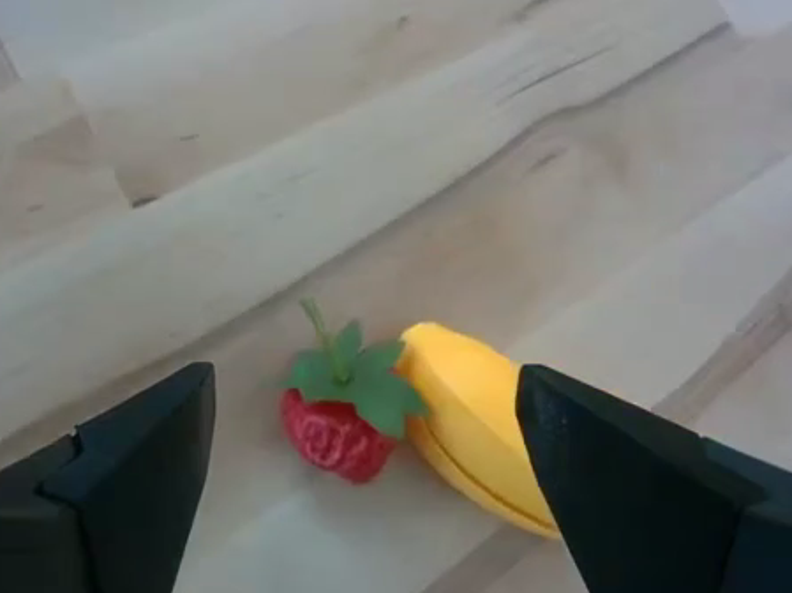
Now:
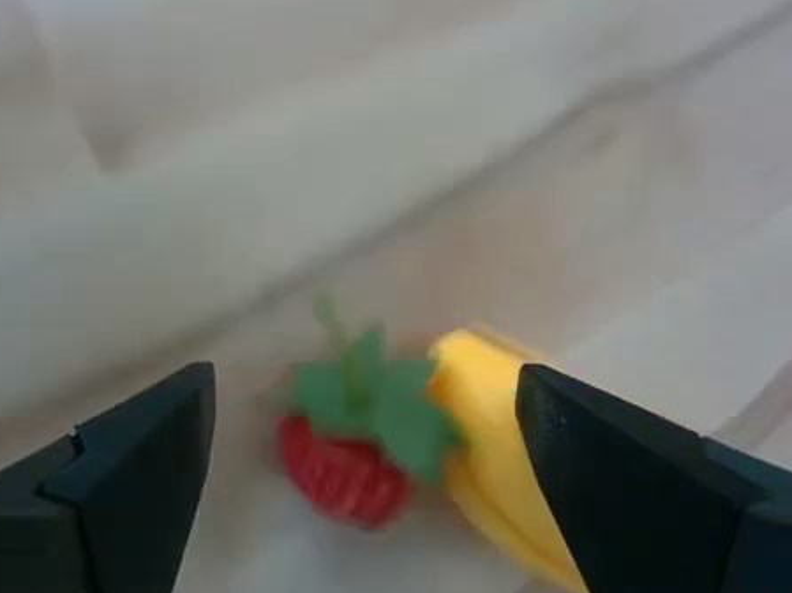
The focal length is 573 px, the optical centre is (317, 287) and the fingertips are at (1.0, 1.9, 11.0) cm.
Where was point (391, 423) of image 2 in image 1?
[367, 395]
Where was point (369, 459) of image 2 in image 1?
[353, 424]
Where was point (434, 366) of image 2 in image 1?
[403, 347]
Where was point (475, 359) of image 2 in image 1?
[438, 343]
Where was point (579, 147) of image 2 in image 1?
[532, 164]
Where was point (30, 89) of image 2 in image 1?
[74, 146]
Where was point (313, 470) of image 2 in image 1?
[308, 434]
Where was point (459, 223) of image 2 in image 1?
[427, 235]
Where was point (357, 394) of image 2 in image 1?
[339, 374]
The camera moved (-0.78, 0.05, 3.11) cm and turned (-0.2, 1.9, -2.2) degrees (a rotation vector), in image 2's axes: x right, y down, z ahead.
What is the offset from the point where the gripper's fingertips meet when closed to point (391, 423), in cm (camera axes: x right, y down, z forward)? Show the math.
Match in image 1: (367, 395)
Lens distortion: small
Without the rotation = (367, 395) rotated by (0.2, -1.9, 2.2) degrees = (344, 394)
Parallax in x = 344 - 391 = -47 px
Pixels from centre = 344 - 317 = 27 px
Depth = (focal length * move right - pixels from centre * move ahead) / parallax = (573 * (-0.78) - 27 * 3.11) / (-47) = (-446.94 - 83.97) / (-47) = -530.91 / (-47) = 11.3 cm
Right of the camera = (x - centre x) * depth / focal length = (391 - 317) * 11.3 / 573 = 1.5 cm
Down from the camera = (y - centre y) * depth / focal length = (423 - 287) * 11.3 / 573 = 2.7 cm
From the fingertips = (right, down, depth) - fingertips = (1.5, 2.7, 11.3) - (1.0, 1.9, 11.0) = (0.5, 0.8, 0.3) cm
Between the fingers? yes
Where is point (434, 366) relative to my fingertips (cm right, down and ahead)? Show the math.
Match in image 1: (403, 347)
Lens distortion: small
Without the rotation = (403, 347) rotated by (0.2, -1.9, 2.2) degrees = (381, 348)
Parallax in x = 381 - 434 = -53 px
Pixels from centre = 381 - 317 = 64 px
Depth = (focal length * move right - pixels from centre * move ahead) / parallax = (573 * (-0.78) - 64 * 3.11) / (-53) = (-446.94 - 199.04) / (-53) = -645.98 / (-53) = 12.2 cm
Right of the camera = (x - centre x) * depth / focal length = (434 - 317) * 12.2 / 573 = 2.5 cm
Down from the camera = (y - centre y) * depth / focal length = (366 - 287) * 12.2 / 573 = 1.7 cm
From the fingertips = (right, down, depth) - fingertips = (2.5, 1.7, 12.2) - (1.0, 1.9, 11.0) = (1.5, -0.2, 1.2) cm
Between the fingers? maybe
